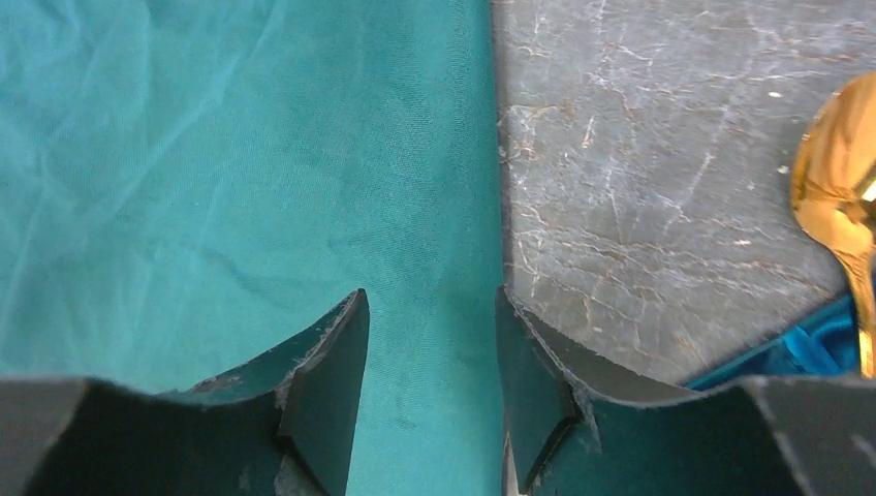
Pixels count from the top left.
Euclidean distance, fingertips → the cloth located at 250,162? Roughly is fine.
Measured from the fingertips, the cloth located at 250,162 is 130 millimetres away.
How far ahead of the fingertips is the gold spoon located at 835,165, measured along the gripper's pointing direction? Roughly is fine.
The approach depth from the fingertips to the gold spoon located at 835,165 is about 22 millimetres.
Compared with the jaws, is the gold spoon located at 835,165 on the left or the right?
Compared with the jaws, the gold spoon located at 835,165 is off to the right.
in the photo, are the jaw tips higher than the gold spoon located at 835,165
No.
